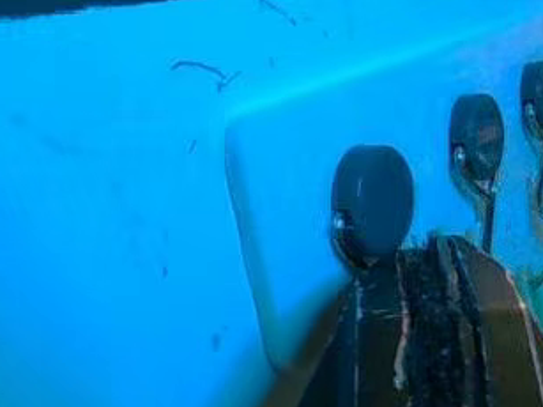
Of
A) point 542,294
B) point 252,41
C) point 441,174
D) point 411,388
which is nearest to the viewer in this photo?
point 411,388

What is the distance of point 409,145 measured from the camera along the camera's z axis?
0.124 m

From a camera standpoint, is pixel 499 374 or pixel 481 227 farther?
pixel 481 227

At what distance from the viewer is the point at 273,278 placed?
0.323ft

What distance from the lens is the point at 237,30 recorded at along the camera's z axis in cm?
9.6

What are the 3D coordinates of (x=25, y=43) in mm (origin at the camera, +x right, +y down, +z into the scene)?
(-25, -16, 75)

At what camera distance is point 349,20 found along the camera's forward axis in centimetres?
11.6

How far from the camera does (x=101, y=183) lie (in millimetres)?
80

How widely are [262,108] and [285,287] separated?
0.97 inches

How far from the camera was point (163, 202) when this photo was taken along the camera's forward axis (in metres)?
0.086

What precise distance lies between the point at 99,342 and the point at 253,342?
2.4 cm

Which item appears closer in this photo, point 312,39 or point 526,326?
point 526,326

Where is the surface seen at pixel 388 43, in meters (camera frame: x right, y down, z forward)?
(0.020, -0.028, 0.124)

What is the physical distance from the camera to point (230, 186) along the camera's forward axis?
94 mm

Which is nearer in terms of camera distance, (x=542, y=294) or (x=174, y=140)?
(x=174, y=140)

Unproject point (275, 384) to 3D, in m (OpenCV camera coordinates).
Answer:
(0.001, 0.025, 0.100)

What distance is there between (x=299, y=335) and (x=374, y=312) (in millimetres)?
21

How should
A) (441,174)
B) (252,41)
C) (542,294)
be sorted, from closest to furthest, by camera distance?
(252,41) < (441,174) < (542,294)

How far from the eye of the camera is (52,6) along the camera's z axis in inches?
3.04

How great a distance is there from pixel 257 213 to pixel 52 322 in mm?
30

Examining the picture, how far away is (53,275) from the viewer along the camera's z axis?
7.6 centimetres
